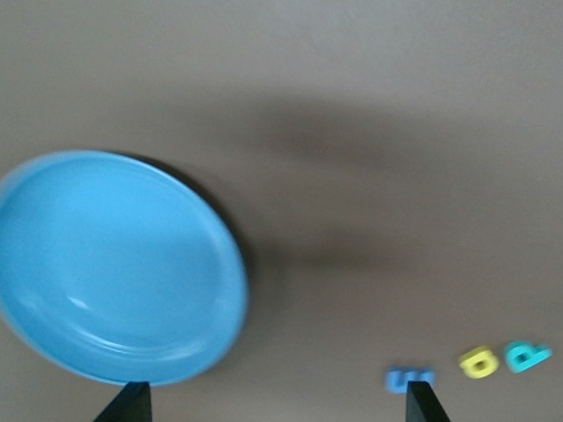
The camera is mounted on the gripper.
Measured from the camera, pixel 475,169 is 12 inches away.
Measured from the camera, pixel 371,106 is 12 inches away.
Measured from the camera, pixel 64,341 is 14 inches away.
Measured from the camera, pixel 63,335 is 14 inches away.
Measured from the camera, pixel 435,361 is 14 inches away.
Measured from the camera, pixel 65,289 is 14 inches away.
